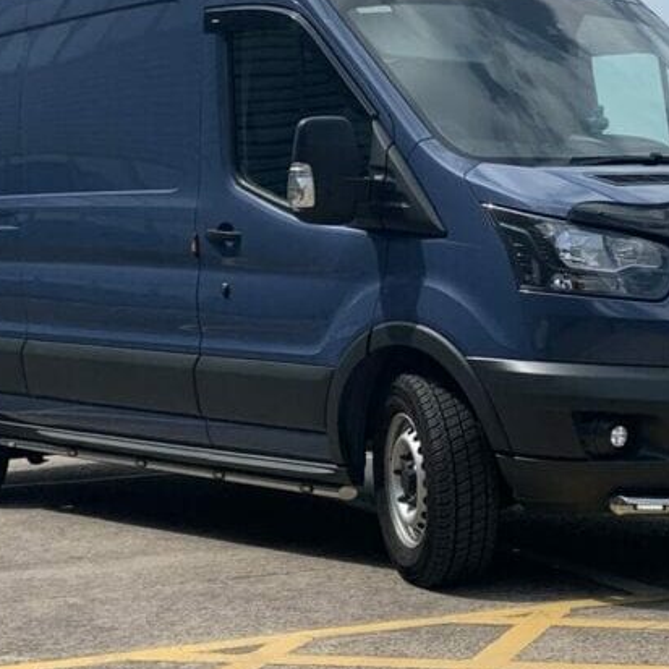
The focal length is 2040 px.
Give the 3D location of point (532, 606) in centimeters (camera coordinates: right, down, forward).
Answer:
(68, 93, 696)

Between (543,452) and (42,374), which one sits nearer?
(543,452)

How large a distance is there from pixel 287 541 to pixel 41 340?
1.67 m

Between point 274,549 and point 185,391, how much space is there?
772 mm

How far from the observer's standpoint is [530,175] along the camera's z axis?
22.8 feet

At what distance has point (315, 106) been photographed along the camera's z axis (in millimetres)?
7756

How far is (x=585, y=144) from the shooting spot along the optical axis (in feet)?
24.3

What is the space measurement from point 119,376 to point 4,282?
1277 millimetres

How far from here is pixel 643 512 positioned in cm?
676

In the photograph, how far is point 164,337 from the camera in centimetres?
864

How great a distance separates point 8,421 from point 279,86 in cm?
302

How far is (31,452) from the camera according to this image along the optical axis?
10183 millimetres

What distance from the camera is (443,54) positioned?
7624 millimetres

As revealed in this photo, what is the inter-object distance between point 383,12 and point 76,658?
2.73 metres

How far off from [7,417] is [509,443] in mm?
4026

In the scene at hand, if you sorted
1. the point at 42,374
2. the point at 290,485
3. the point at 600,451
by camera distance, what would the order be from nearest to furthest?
the point at 600,451 → the point at 290,485 → the point at 42,374

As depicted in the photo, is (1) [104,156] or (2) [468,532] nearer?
(2) [468,532]

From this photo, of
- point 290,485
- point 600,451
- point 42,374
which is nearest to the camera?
point 600,451

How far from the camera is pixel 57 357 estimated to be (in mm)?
9537

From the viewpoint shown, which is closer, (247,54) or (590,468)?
(590,468)

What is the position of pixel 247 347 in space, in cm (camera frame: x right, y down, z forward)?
(-35, 5, 812)

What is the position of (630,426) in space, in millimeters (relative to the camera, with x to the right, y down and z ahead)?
(983, 307, 6735)

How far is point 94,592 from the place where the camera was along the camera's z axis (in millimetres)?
7782
